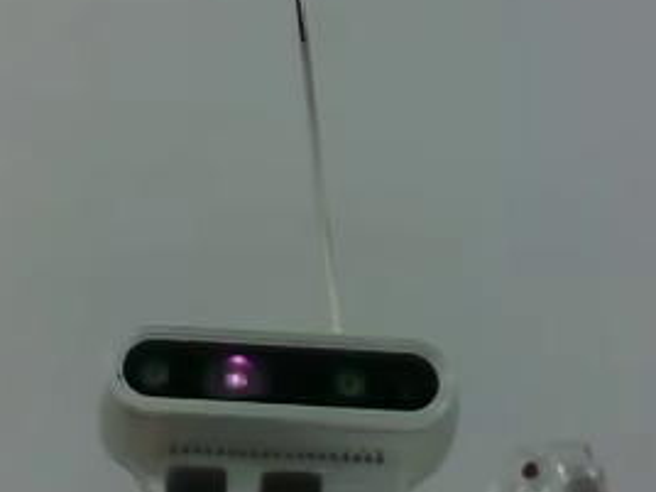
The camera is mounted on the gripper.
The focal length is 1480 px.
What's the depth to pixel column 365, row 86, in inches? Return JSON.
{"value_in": 30.8}
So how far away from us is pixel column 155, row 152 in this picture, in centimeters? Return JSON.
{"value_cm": 76.8}
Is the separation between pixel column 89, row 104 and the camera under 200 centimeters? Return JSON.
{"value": true}
